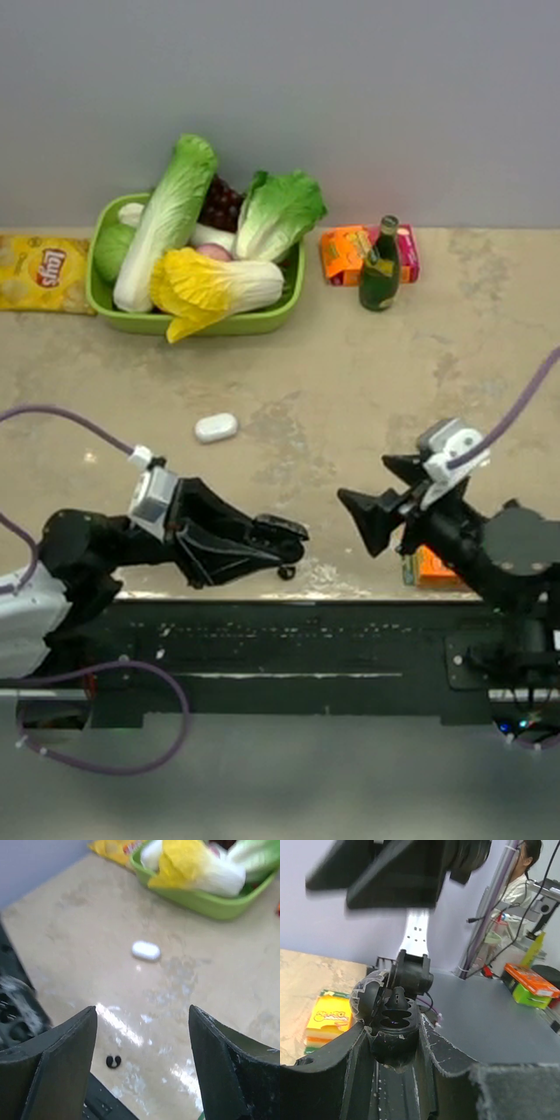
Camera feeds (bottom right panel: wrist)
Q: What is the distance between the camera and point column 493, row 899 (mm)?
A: 703
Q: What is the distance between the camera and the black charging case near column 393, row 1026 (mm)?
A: 112
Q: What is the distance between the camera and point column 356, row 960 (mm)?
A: 759
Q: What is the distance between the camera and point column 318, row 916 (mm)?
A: 673
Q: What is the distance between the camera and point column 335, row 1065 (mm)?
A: 65
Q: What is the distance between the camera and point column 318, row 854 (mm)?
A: 595
